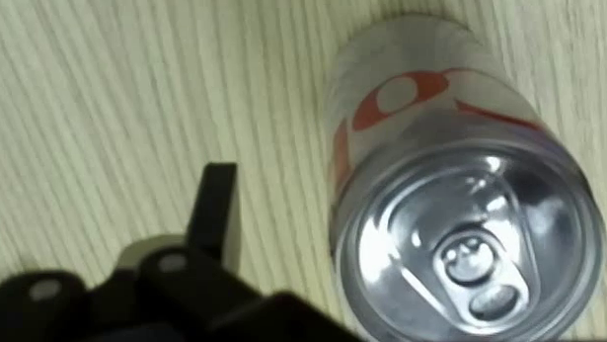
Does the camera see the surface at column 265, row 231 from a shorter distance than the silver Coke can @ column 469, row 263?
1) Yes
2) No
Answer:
2
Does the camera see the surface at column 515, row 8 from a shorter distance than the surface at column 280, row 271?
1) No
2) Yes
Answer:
2
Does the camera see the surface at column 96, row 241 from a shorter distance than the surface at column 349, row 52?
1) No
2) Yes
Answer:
1
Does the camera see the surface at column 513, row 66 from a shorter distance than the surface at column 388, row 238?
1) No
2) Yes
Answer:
1
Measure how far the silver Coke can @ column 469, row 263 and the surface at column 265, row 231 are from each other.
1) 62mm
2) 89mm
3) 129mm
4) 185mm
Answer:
3
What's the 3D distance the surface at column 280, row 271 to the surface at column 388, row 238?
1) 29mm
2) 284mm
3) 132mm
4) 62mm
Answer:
3
